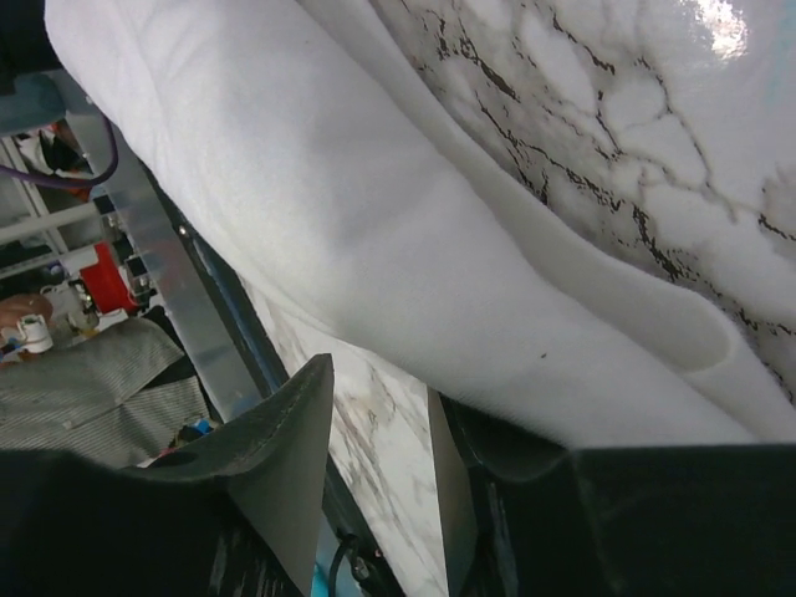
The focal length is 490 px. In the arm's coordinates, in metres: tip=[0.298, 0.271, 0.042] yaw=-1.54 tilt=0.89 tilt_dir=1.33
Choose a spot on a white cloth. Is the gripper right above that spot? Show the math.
White cloth: at (291, 158)
Where the gripper would land: (455, 320)
Offset right in the image ≈ -0.005 m
Offset up in the image ≈ 0.068 m
Image right, in the arm's axes = (cos(yaw), sin(yaw)) = (cos(-1.54), sin(-1.54)) = (0.031, -1.000)
Image up, in the arm's axes = (-sin(yaw), cos(yaw)) = (1.000, 0.031)
Move = offset right * image right + offset up * image up = -0.005 * (0.031, -1.000) + 0.068 * (1.000, 0.031) = (0.068, 0.007) m
Target = tip + move = (0.298, 0.271) + (0.068, 0.007) = (0.366, 0.278) m
Distance to move = sqrt(0.068^2 + 0.007^2) = 0.068 m
Lined up (within 0.02 m)? 0.068 >= 0.02, so no
